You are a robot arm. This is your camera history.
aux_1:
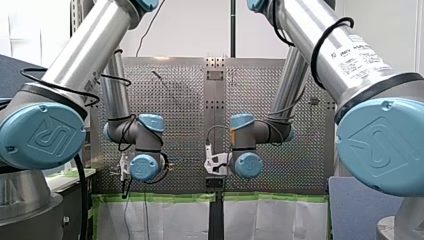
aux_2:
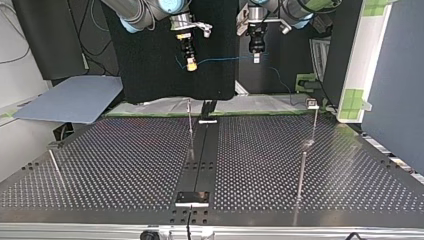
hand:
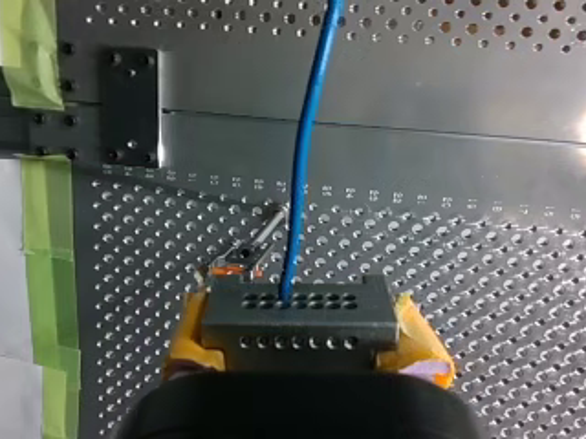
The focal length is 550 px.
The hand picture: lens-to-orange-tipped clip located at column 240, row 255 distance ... 36.2cm
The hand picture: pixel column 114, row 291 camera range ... 52.7cm
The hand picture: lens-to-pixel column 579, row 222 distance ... 44.6cm
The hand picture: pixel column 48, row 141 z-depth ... 50.2cm
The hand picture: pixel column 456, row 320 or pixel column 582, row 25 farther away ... Pixel column 456, row 320
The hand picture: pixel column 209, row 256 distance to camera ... 50.4cm
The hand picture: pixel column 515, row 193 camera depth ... 44.8cm
